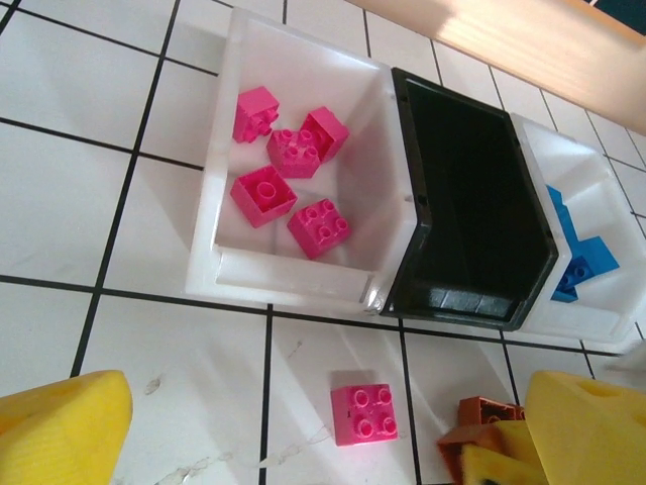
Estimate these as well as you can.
Input: With respect to the picture, does the magenta pink lego at <256, 111> head down or up to reach the pink brick at <317, 226>?
Output: Down
Input: Is a finger opening of 2 cm too small for the pink brick at <317, 226>? (yes/no)
Output: Yes
